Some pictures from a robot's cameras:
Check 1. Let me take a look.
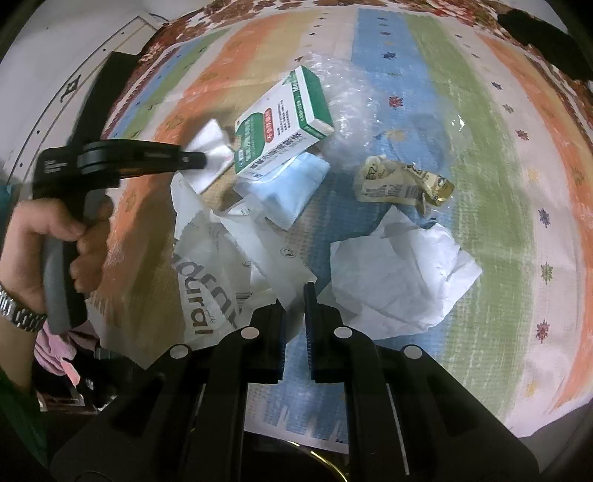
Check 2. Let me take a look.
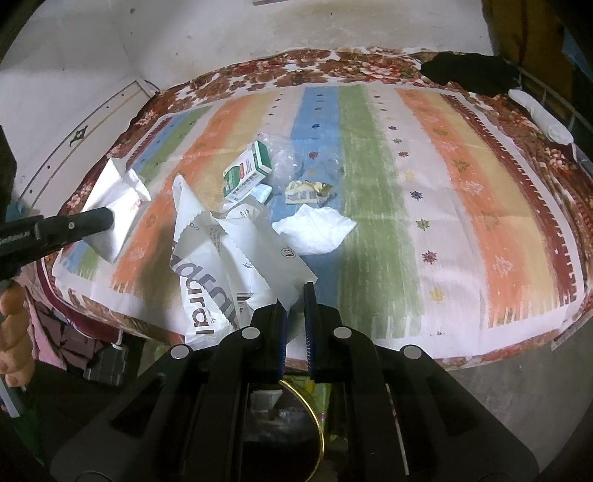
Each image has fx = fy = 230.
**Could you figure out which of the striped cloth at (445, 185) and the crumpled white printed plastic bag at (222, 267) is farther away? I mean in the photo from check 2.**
striped cloth

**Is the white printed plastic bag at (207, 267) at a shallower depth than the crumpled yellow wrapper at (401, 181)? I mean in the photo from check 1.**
yes

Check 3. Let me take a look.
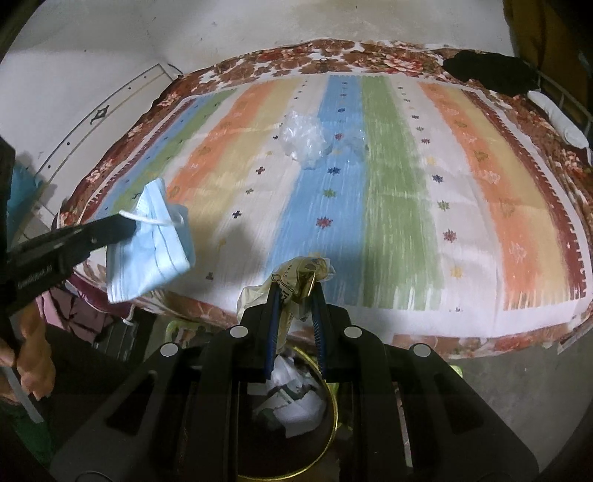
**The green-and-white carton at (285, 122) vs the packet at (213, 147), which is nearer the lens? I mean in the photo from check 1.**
green-and-white carton

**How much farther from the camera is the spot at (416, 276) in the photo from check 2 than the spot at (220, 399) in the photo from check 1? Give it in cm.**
22.0

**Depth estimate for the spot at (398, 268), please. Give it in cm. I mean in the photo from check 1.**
15.9

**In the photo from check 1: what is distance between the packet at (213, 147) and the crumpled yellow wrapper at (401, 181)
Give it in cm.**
19.0

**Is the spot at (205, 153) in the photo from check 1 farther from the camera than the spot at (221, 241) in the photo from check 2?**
yes

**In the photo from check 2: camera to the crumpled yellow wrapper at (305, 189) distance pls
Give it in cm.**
35.6

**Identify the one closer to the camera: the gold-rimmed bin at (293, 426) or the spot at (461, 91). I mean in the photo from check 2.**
gold-rimmed bin at (293, 426)

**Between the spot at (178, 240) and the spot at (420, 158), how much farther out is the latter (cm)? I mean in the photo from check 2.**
28.8

